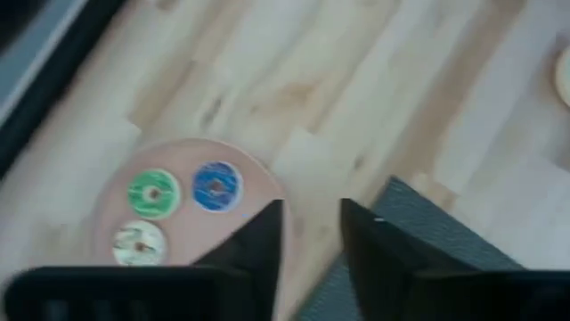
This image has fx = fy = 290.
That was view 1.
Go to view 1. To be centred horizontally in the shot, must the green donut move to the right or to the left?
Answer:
Right
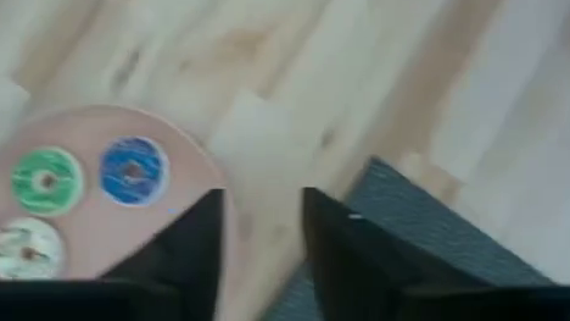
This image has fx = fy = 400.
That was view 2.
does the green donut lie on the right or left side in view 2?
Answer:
Left
